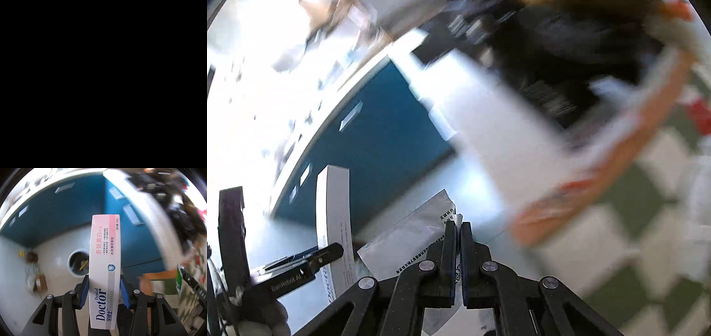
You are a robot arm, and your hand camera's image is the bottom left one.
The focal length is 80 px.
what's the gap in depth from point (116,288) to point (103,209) 70.6 cm
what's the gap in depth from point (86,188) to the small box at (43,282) 29.4 cm
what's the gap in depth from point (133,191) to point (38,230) 36.4 cm
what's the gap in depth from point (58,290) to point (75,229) 16.2 cm
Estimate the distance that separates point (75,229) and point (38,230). 49.9 cm
